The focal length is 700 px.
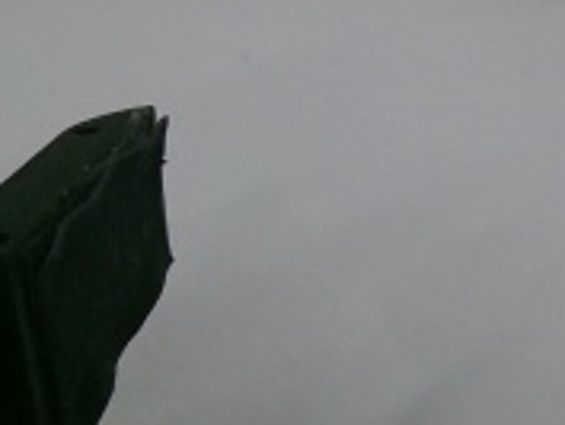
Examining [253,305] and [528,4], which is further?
[528,4]

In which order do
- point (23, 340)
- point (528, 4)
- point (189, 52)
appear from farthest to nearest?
1. point (528, 4)
2. point (189, 52)
3. point (23, 340)

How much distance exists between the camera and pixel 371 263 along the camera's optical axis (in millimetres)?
185

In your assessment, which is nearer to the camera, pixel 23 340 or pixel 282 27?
pixel 23 340

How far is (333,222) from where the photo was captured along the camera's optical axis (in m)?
0.192

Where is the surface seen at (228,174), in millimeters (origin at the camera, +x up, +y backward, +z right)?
(11, -198, -15)

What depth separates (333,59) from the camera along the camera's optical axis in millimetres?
229

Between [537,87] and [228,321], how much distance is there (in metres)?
0.135

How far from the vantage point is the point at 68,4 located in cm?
23.1

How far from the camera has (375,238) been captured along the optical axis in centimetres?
19.0

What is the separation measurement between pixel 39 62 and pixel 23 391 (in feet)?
0.529

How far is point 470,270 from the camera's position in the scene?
0.610 feet

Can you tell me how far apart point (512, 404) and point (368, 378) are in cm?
3.6

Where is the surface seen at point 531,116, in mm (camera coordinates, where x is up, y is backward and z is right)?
(32, -221, 83)

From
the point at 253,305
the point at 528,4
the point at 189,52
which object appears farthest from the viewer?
the point at 528,4

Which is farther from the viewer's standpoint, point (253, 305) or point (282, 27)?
point (282, 27)

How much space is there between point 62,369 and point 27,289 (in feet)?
0.033

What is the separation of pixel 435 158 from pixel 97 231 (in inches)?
5.62

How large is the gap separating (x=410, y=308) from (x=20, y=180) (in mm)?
117

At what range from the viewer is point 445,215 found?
0.196 m

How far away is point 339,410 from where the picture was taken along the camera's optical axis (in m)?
0.163

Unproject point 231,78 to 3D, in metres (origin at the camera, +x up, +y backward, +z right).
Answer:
(0.042, -0.219, -0.015)

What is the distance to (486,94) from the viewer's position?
0.225 m
